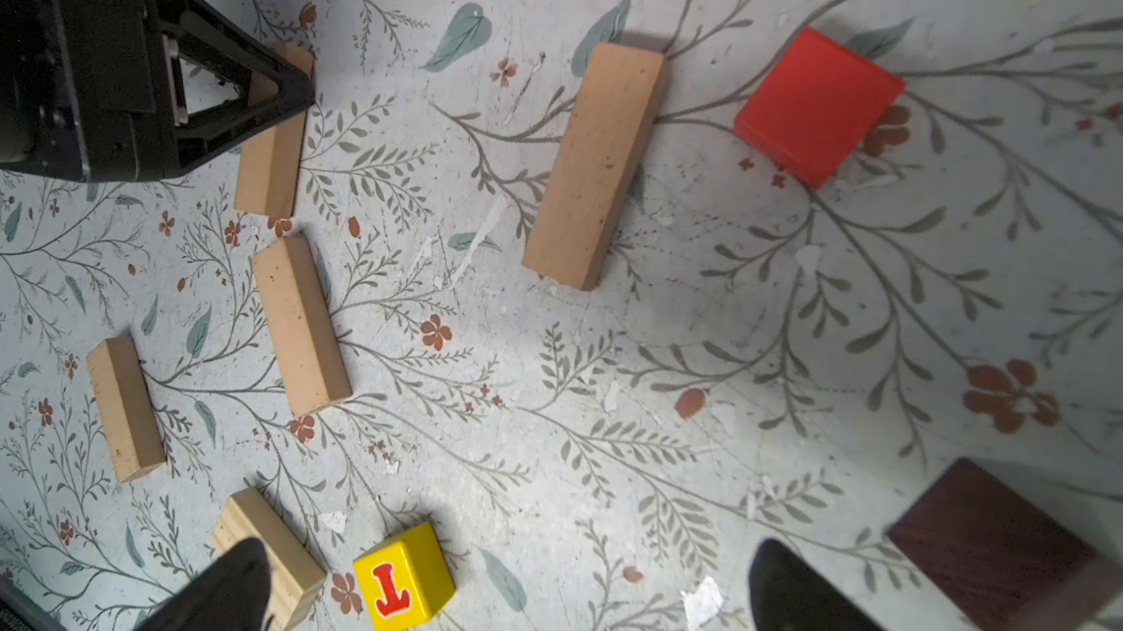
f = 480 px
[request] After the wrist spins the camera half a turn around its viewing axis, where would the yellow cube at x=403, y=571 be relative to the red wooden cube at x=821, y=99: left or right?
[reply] right
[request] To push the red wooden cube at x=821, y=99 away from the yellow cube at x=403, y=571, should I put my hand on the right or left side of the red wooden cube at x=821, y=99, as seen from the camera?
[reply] left
